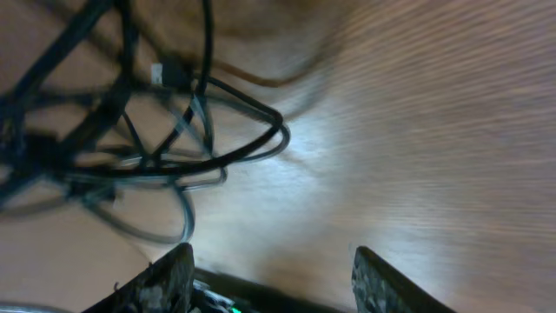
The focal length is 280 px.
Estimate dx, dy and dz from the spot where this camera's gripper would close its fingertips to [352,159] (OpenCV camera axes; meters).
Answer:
(0.039, -0.033, 0.048)

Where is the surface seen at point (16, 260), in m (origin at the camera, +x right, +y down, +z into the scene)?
(-0.595, 0.240, 0.643)

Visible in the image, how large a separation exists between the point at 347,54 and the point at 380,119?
31mm

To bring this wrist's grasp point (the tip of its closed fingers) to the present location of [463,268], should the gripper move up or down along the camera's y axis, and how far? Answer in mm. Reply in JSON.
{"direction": "down", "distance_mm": 27}

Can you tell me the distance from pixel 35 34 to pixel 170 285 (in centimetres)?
27.4

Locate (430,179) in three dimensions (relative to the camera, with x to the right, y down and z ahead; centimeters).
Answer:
(7.0, 1.1, 12.6)

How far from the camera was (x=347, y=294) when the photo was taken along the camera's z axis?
0.846 ft

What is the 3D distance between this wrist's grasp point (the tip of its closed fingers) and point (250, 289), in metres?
0.382

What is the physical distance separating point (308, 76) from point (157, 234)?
0.491 meters

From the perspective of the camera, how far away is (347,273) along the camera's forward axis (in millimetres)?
229

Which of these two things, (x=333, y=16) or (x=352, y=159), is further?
(x=352, y=159)

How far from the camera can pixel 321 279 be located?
265mm

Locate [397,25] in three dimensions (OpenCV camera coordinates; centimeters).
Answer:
(4.0, -4.3, 9.2)

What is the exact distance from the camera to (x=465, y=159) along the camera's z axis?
11.1 cm

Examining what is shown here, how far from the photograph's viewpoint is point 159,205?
1.264 ft

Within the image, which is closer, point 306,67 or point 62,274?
point 306,67

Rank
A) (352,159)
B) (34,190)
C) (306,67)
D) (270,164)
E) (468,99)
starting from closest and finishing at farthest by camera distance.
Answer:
(468,99) < (306,67) < (352,159) < (270,164) < (34,190)

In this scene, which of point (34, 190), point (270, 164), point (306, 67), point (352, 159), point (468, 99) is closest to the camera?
point (468, 99)

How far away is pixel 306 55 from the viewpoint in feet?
0.384

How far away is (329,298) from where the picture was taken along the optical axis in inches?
11.42

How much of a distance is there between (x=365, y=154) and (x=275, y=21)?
72 mm

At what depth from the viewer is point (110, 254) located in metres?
0.765

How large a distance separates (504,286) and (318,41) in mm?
158

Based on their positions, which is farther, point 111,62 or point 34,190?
point 34,190

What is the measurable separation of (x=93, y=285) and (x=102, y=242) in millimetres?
108

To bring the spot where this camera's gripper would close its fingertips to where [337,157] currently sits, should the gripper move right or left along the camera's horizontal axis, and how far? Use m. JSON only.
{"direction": "right", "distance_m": 0.032}

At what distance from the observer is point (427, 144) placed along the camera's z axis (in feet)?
0.378
